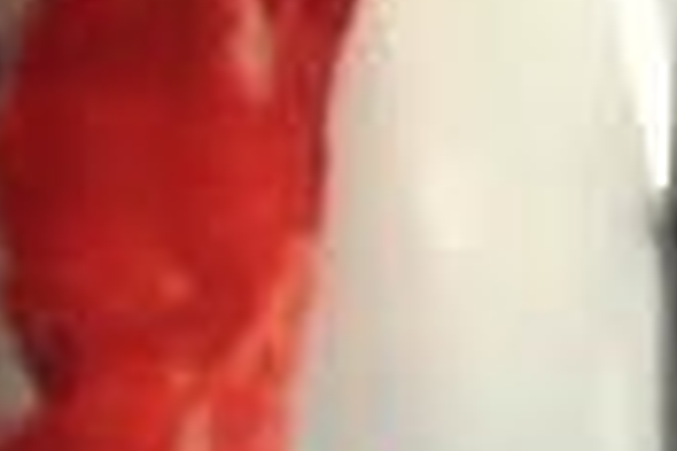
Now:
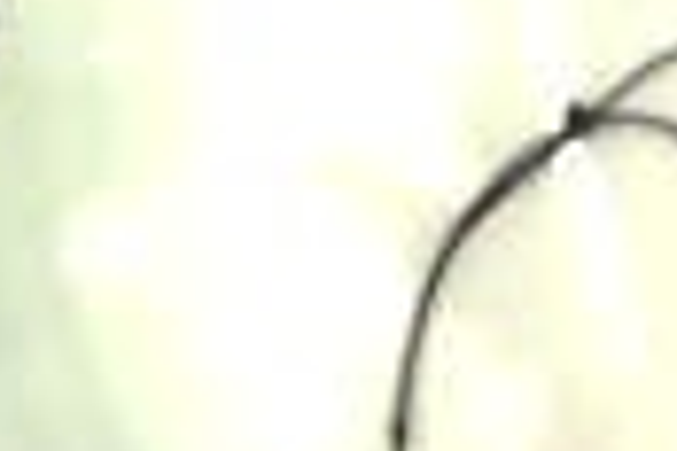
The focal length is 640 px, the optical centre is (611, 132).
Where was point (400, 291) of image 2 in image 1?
out of view
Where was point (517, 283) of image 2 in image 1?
out of view
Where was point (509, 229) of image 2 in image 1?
out of view
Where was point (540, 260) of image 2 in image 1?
out of view
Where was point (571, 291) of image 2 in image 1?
out of view
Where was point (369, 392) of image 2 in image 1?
[622, 25]
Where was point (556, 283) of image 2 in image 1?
out of view
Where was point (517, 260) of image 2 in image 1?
out of view
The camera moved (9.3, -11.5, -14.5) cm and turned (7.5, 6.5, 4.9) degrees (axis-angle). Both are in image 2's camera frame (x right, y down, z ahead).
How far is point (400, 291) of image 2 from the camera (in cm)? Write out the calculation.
Match in image 1: out of view, so can't triangulate
Depth: about 25.3 cm
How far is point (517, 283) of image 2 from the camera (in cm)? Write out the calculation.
Match in image 1: out of view, so can't triangulate
Depth: about 27.1 cm
